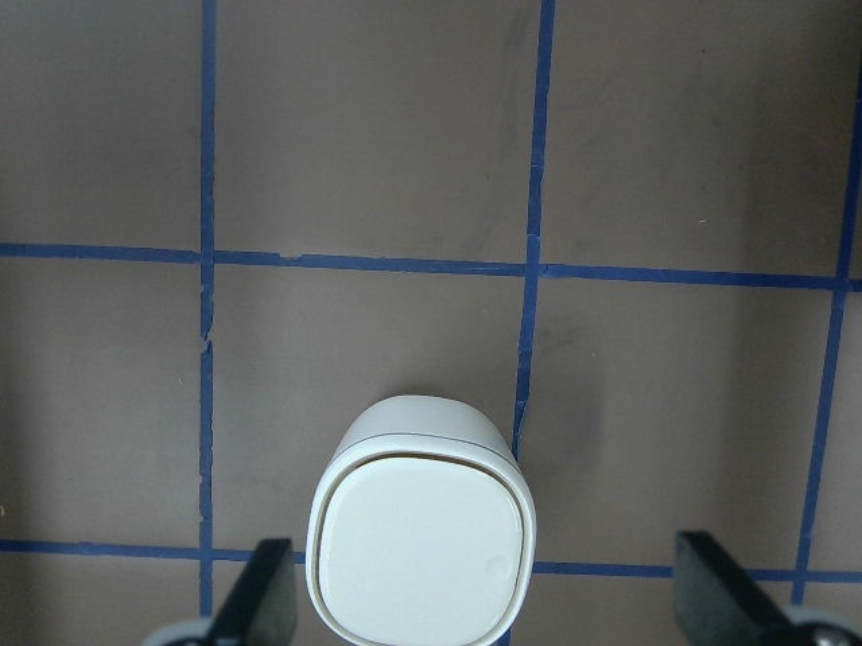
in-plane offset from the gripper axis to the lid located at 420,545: 0.8 inches to the left / 3.3 inches down.
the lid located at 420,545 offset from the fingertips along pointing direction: 7.2 inches.
